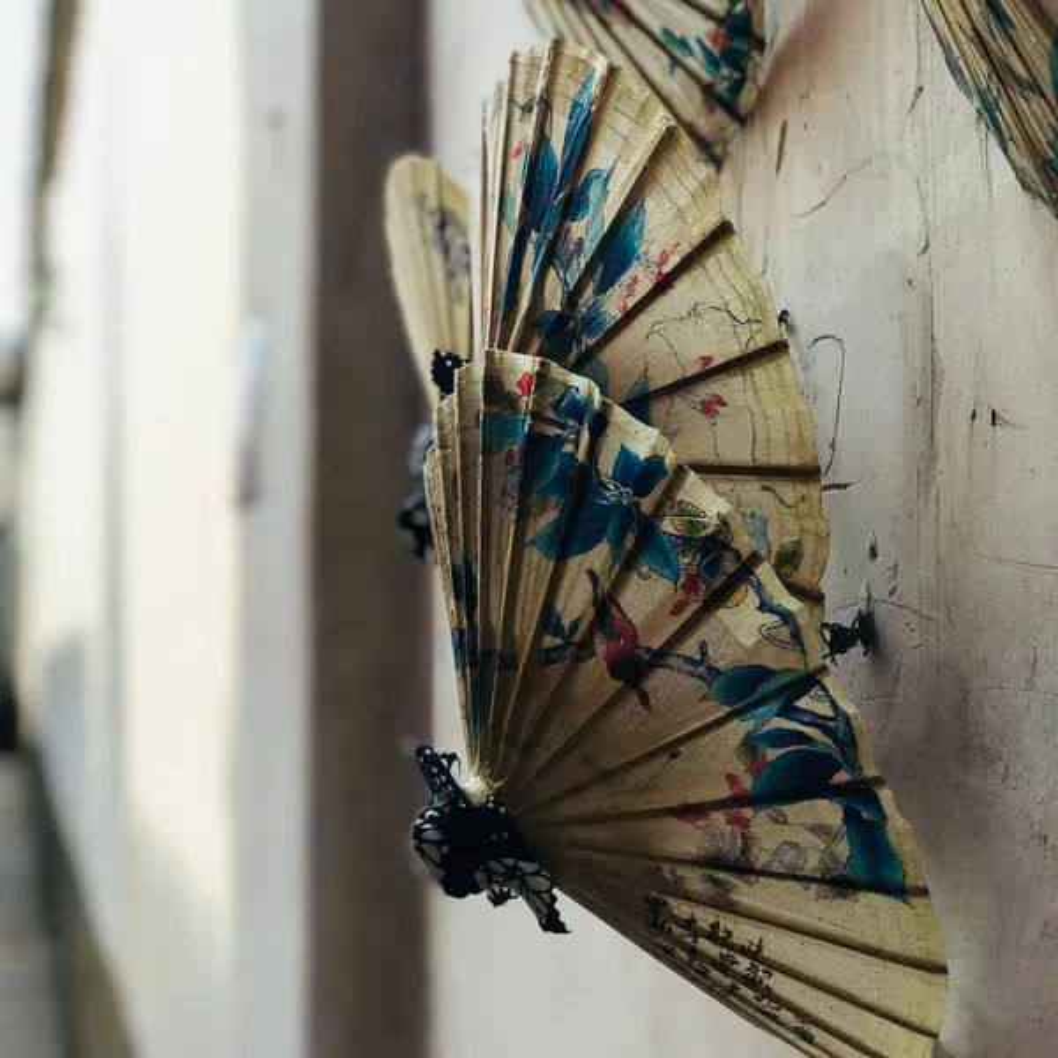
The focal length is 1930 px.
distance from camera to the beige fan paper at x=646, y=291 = 86.9 cm
